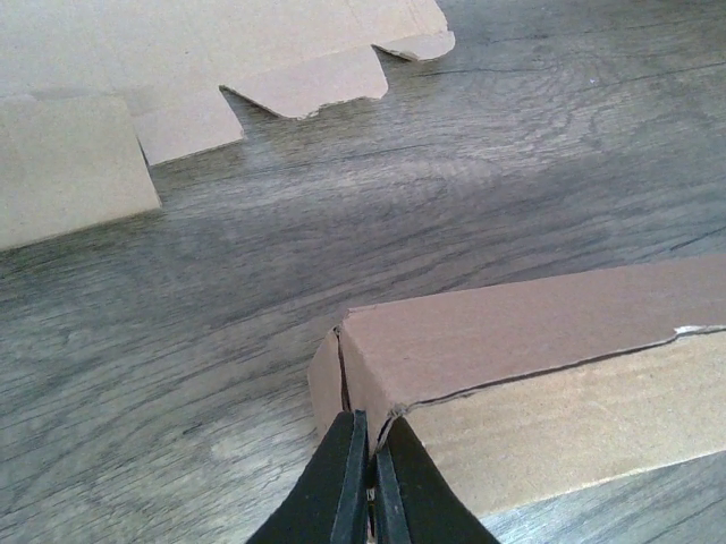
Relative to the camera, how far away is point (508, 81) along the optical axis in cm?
26.9

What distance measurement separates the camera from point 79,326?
18.3 cm

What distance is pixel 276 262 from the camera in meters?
0.21

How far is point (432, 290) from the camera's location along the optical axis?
0.22 m

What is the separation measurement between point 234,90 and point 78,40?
0.256 feet

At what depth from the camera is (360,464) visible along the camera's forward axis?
7.3cm

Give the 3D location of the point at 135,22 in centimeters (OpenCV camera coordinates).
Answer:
(-12.0, -13.1, 22.6)

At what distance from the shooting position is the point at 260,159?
0.726 feet

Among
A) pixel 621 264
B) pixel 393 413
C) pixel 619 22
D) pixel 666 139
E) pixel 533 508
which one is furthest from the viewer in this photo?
pixel 619 22

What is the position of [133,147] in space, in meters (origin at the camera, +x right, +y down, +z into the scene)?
(-0.097, -0.053, 0.182)

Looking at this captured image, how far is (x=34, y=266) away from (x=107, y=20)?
0.430 ft

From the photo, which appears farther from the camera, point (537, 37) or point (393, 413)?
point (537, 37)

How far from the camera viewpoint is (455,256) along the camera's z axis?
228 millimetres

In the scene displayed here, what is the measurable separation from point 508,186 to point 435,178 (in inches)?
1.70

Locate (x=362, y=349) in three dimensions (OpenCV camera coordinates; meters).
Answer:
(-0.001, 0.016, 0.094)

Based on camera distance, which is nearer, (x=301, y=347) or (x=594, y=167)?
(x=301, y=347)

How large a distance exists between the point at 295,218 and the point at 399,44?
4.80 inches

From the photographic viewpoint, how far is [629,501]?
0.21 metres

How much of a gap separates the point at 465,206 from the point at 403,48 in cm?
9.7

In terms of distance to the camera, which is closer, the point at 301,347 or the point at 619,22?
the point at 301,347

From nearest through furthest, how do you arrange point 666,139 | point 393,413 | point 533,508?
point 393,413
point 533,508
point 666,139

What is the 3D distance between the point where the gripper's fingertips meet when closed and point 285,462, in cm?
10.5

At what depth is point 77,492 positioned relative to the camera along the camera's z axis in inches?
6.55

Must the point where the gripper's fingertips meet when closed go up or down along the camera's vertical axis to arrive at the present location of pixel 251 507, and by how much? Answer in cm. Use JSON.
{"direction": "down", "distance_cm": 5.8}

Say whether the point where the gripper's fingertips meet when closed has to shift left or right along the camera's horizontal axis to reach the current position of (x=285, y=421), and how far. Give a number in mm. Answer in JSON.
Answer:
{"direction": "left", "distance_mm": 36}

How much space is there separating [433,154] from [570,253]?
0.09 m

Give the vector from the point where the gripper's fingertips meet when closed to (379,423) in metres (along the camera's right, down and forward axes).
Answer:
(0.002, -0.008, -0.015)
